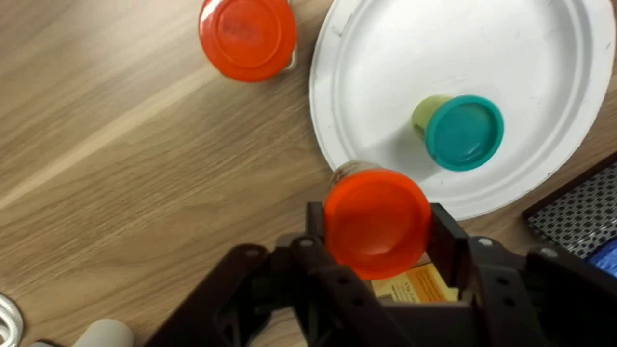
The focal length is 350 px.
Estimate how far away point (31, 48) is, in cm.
25.2
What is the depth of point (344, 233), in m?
0.159
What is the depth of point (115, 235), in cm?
30.8
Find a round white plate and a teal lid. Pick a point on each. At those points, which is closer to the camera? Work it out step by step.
Round white plate: pixel (519, 52), depth ≈ 26.5 cm
Teal lid: pixel (463, 135), depth ≈ 23.4 cm
Comparison: 23.4 < 26.5
Closer to the camera: teal lid
